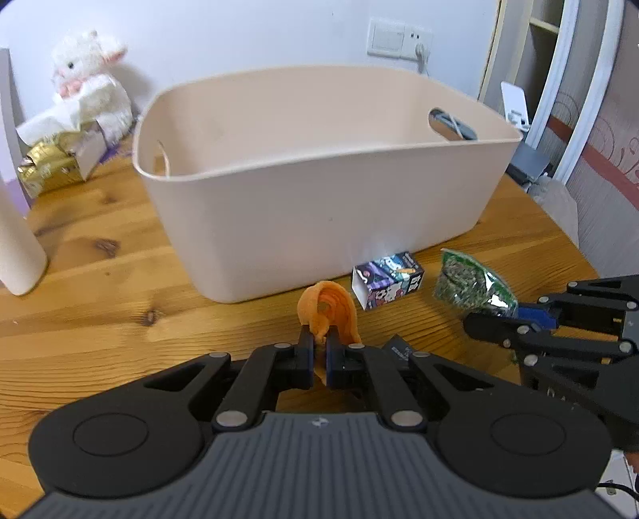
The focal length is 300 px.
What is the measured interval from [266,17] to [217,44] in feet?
0.36

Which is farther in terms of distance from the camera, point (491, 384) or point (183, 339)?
point (183, 339)

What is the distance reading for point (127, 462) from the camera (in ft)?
0.13

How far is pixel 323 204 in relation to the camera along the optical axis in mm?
157

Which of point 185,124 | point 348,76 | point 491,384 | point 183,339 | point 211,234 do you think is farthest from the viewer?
point 348,76

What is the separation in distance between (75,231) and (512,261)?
486 mm

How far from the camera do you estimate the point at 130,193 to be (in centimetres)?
30.6

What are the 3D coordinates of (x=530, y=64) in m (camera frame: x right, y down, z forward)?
(0.654, -0.608, 0.594)

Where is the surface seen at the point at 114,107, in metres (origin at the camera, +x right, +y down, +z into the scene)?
(-0.358, -0.266, 0.376)

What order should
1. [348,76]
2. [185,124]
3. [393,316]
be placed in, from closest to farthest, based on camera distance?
[393,316] < [185,124] < [348,76]

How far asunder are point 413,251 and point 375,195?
9.2 cm

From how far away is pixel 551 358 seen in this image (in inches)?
3.96

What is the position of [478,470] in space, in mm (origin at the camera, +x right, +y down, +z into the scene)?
(30, 39, 39)

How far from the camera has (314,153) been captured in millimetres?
354

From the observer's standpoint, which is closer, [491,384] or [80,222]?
[491,384]

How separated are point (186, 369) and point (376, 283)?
15.1cm

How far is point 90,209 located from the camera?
28.5 cm

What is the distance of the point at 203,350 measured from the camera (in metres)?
0.19

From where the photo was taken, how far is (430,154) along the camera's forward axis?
0.15 meters

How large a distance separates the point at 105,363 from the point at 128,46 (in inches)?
22.26

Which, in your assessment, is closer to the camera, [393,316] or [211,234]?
[211,234]

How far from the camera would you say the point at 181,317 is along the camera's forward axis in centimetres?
20.5

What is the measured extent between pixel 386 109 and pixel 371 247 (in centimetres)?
23.1
